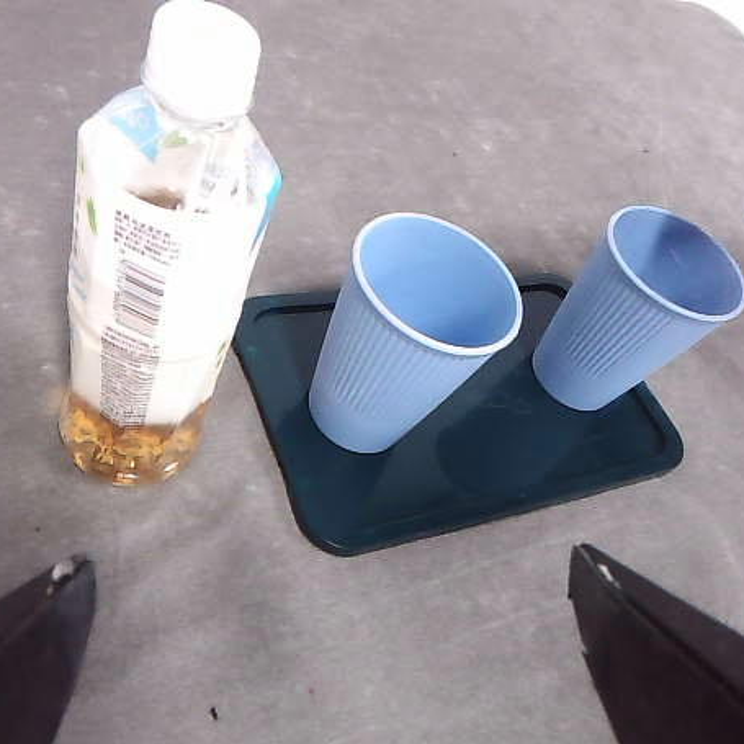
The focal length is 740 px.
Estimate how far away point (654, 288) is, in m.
0.447
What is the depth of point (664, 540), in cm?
43.4
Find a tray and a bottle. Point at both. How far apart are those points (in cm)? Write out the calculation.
Tray: pixel (502, 450), depth ~ 42.6 cm
Bottle: pixel (179, 180), depth ~ 22.2 cm
Difference across the image ~ 17.2 cm
Depth difference = 42.6 - 22.2 = 20.4 cm
Total distance = sqrt(difference across the image**2 + depth difference**2) = sqrt(17.2**2 + 20.4**2) = 26.7 cm
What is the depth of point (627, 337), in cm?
40.6
